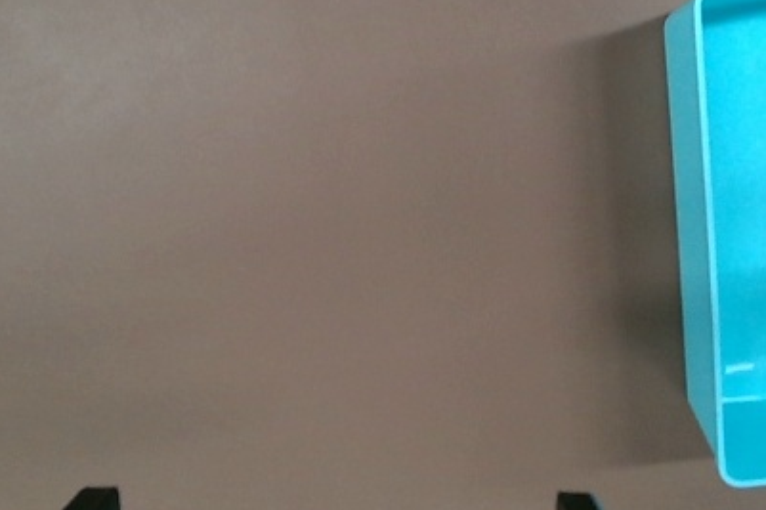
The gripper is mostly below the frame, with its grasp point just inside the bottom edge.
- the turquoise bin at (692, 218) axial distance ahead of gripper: 32.7 cm
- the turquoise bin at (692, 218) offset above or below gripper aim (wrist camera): 3.6 cm up
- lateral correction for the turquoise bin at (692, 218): Right
